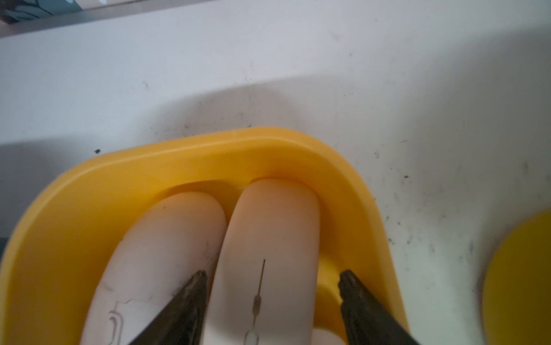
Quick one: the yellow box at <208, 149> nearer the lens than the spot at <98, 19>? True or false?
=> true
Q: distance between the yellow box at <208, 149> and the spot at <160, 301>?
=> Around 2.8 inches, point to point.
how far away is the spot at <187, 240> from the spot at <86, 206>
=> Roughly 2.1 inches.
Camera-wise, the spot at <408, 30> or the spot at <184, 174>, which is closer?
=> The spot at <184, 174> is closer to the camera.
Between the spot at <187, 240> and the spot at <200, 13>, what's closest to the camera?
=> Should be the spot at <187, 240>.
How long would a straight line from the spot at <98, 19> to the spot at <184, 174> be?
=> My estimate is 8.9 inches.
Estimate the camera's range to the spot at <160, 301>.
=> About 3.6 inches from the camera.
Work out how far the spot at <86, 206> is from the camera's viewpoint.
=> It's 3.9 inches away.
